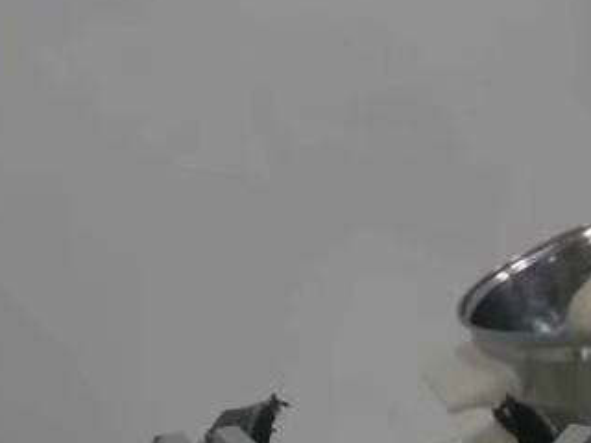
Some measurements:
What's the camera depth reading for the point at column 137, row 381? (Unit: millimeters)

The point at column 137, row 381 sits about 699 millimetres away.

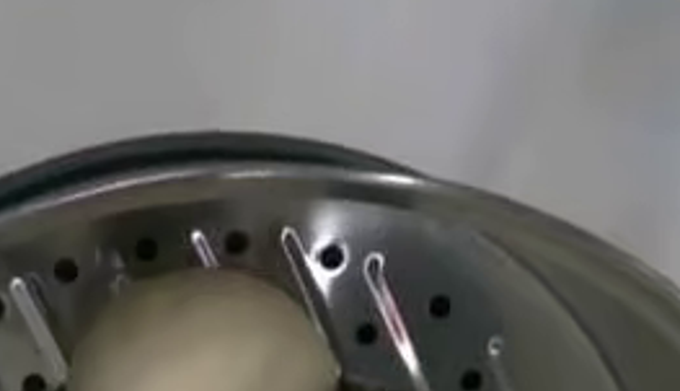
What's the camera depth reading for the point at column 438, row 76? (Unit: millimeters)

The point at column 438, row 76 sits about 402 millimetres away.

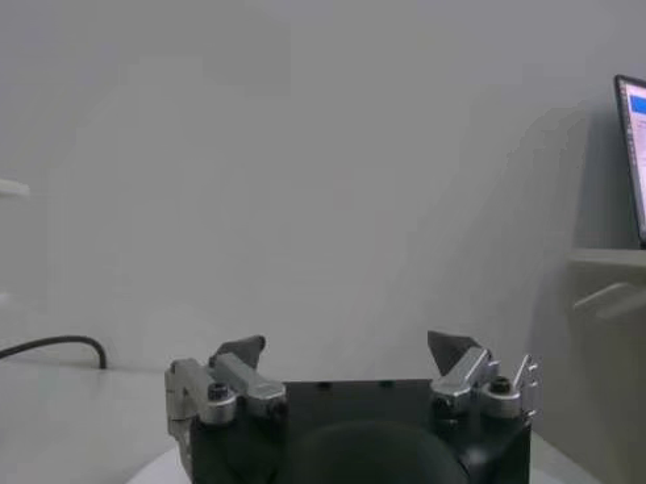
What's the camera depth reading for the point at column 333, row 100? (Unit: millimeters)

The point at column 333, row 100 sits about 568 millimetres away.

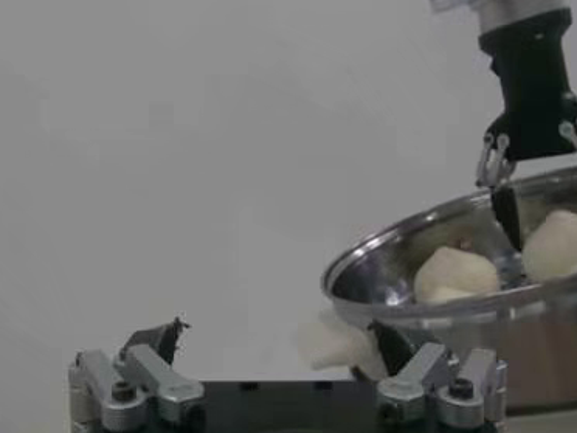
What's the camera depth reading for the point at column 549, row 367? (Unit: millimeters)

The point at column 549, row 367 sits about 305 millimetres away.

